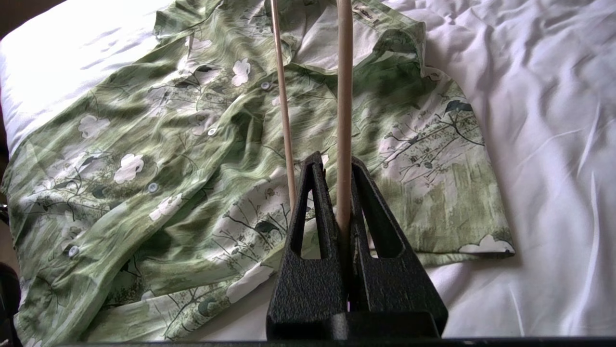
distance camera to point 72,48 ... 580 mm
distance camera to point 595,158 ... 299 mm
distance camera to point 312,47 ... 464 mm
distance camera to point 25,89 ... 554 mm
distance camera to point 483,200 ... 296 mm
